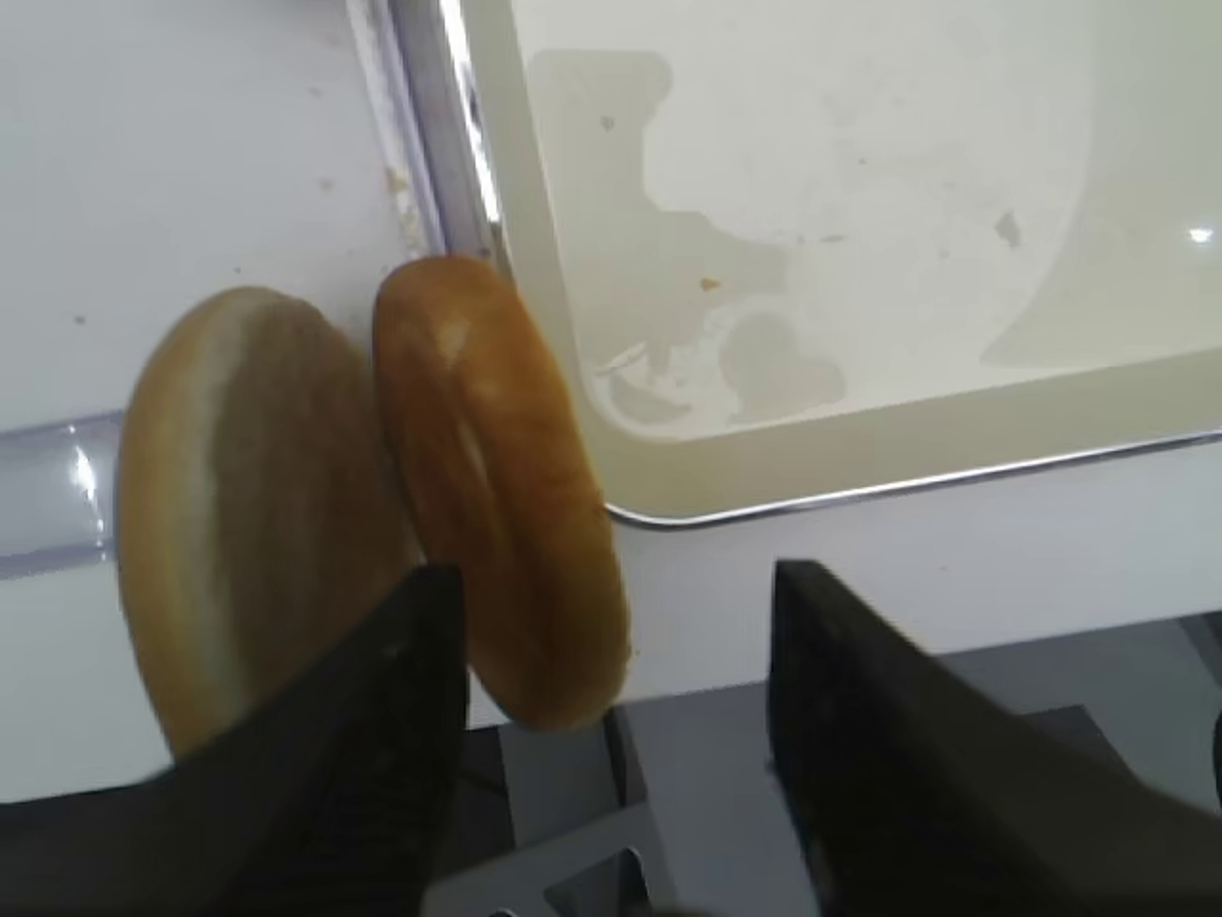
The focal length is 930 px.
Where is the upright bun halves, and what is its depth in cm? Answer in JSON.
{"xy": [501, 488], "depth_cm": 13.7}
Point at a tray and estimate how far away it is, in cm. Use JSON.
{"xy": [841, 469], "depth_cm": 20.3}
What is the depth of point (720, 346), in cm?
21.1
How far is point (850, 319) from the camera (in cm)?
21.0
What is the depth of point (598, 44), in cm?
19.0
